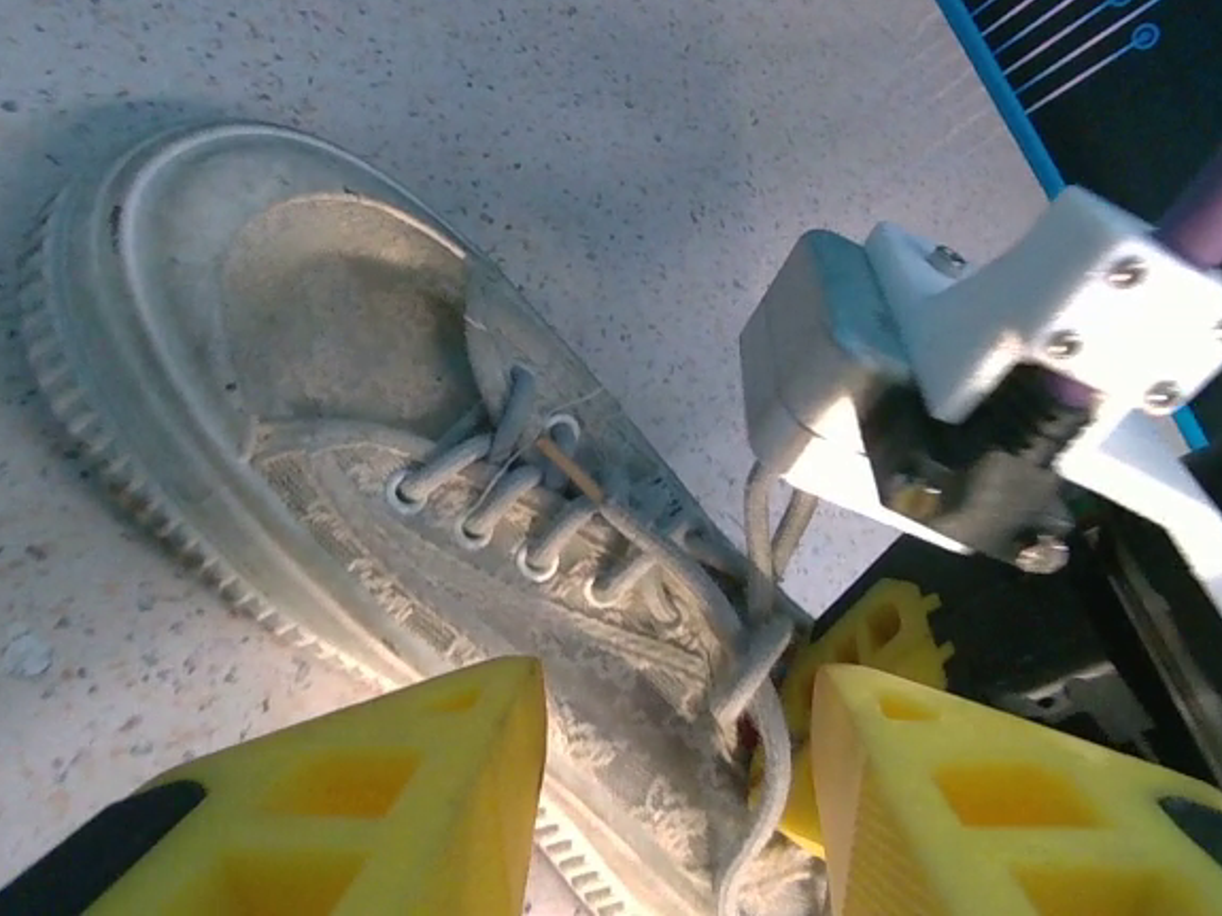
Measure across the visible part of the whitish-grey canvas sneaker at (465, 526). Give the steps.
True span ≈ 17.6 cm
Opposite edges: (79, 178), (743, 778)
Apparent span = sqrt((743 - 79)^2 + (778 - 178)^2) = 895 px
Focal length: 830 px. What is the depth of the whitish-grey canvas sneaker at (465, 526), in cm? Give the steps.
Depth = focal length * true span / apparent span = 830 * 17.6 / 895 = 16.3 cm
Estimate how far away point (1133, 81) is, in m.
0.627
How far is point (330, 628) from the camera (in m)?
0.160
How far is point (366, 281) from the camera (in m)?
0.183
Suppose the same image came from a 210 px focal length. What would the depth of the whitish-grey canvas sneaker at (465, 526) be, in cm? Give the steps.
Depth = focal length * true span / apparent span = 210 * 17.6 / 895 = 4.1 cm
